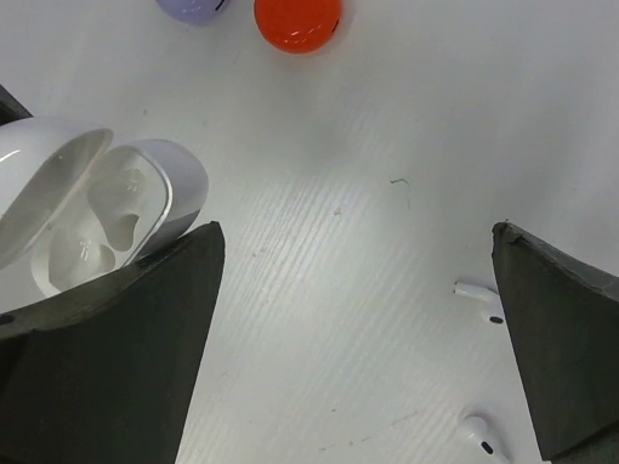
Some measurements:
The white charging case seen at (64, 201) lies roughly 8 centimeters from the fingertips.
